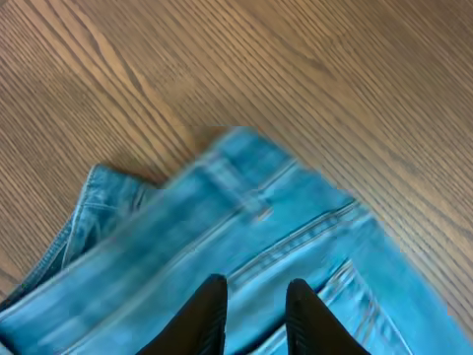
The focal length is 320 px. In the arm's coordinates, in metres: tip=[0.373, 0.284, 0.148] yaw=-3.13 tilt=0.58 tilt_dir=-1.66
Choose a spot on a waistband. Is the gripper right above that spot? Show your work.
Waistband: at (231, 177)
Going straight down, the gripper lands at: (244, 248)
Offset right in the image ≈ -0.011 m
Offset up in the image ≈ 0.052 m
Image right, in the arm's axes = (cos(yaw), sin(yaw)) = (cos(-3.13), sin(-3.13)) = (-1.000, -0.012)
Image up, in the arm's axes = (-sin(yaw), cos(yaw)) = (0.012, -1.000)
Move = offset right × image right + offset up × image up = -0.011 × (-1.000, -0.012) + 0.052 × (0.012, -1.000) = (0.012, -0.052) m
New position = tip + move = (0.373, 0.284) + (0.012, -0.052) = (0.385, 0.232) m
Distance to move = √(0.012² + (-0.052)²) = 0.053 m
Lined up (within 0.02 m)? 0.053 ≥ 0.02, so no
